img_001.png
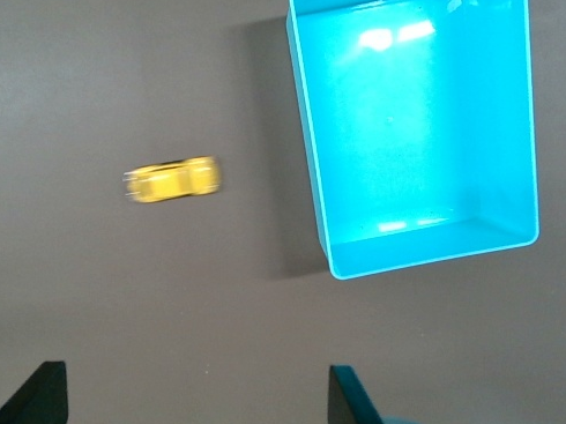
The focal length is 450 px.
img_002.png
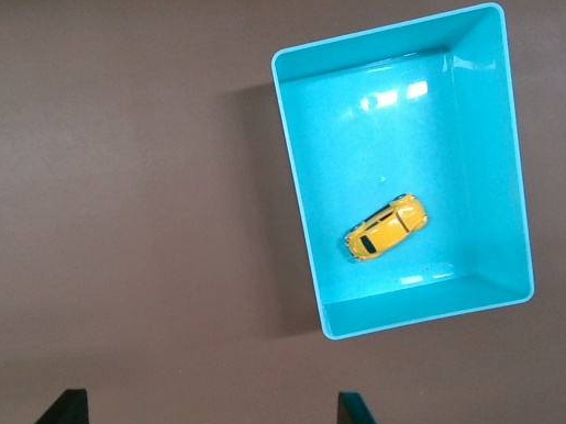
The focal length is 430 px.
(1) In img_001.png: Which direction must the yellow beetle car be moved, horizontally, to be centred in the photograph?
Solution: right
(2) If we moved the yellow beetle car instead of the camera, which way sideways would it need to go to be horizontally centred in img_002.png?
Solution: left
